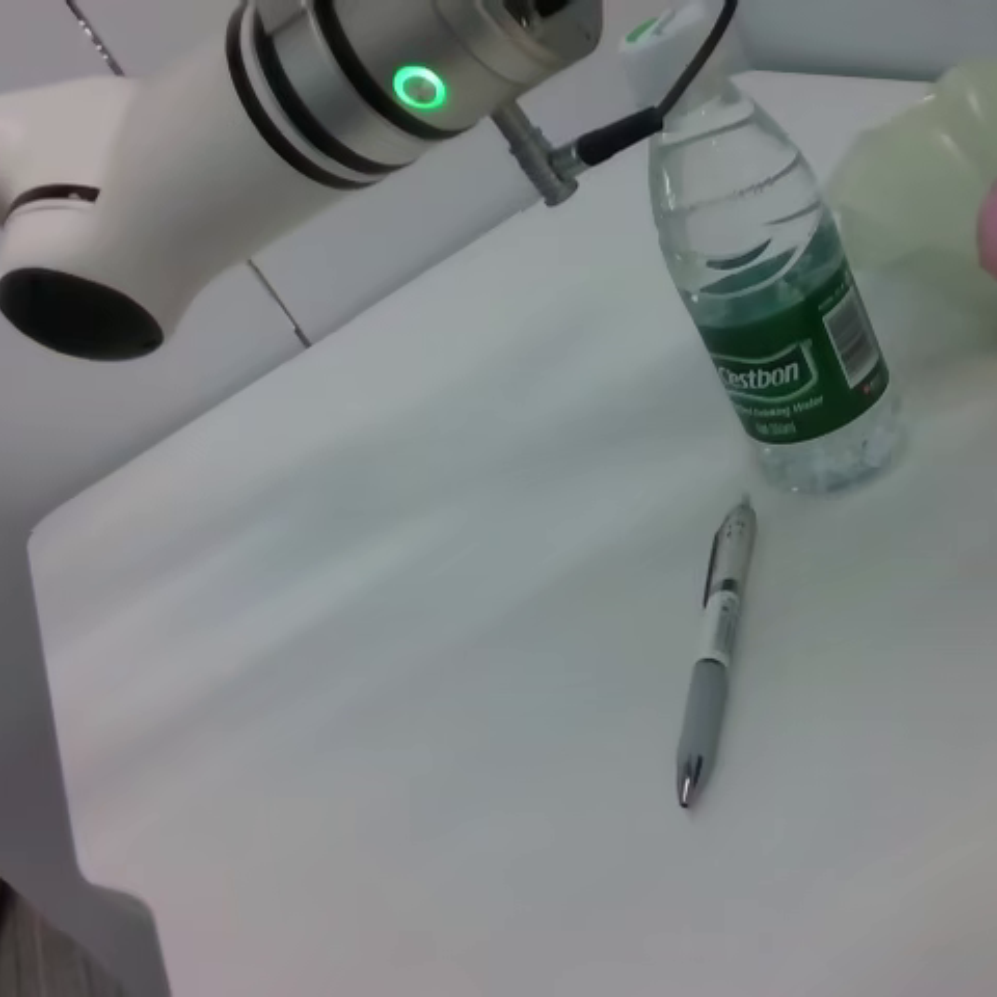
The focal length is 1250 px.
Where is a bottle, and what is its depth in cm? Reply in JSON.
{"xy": [748, 233], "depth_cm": 41.9}
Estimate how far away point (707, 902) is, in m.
0.351
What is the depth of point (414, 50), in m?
0.358
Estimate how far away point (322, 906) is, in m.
0.417
